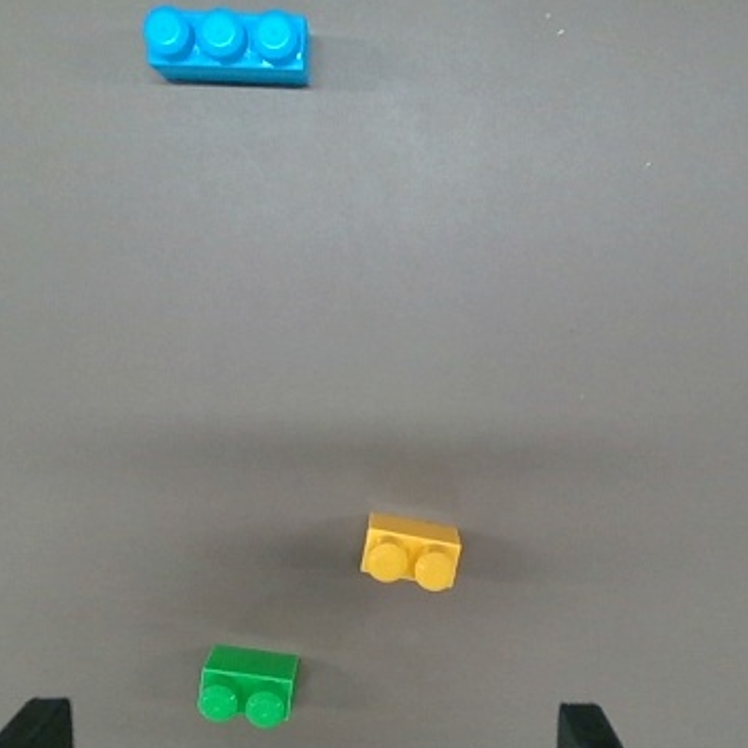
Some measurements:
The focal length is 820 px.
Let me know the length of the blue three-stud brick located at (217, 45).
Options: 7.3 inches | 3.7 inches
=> 3.7 inches
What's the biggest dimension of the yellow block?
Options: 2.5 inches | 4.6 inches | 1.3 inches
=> 2.5 inches
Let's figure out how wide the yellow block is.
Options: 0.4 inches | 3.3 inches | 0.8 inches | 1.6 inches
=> 1.6 inches
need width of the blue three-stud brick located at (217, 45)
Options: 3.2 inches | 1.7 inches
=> 1.7 inches
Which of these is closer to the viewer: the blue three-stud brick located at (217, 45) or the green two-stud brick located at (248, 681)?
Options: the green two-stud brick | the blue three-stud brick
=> the blue three-stud brick
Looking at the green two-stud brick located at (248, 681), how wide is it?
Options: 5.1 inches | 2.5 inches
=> 2.5 inches
